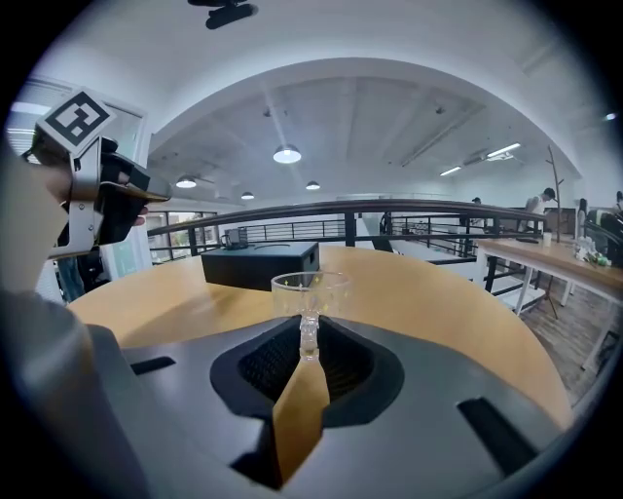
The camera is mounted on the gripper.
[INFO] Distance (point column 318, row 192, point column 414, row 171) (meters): 4.212
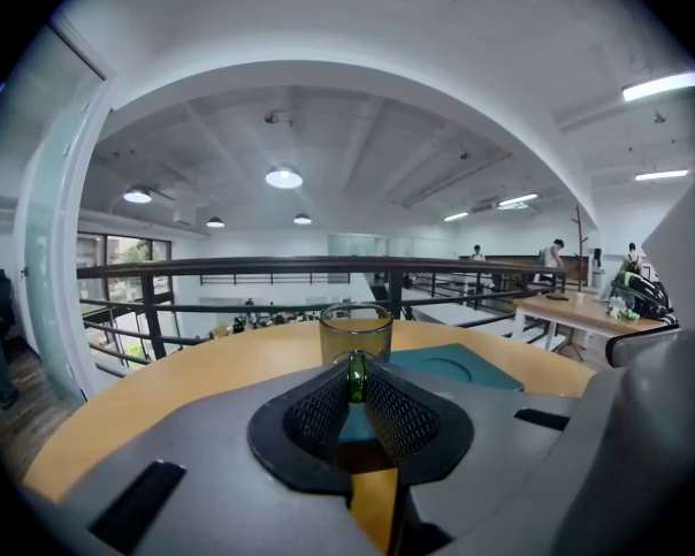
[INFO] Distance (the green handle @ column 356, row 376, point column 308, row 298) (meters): 5.928
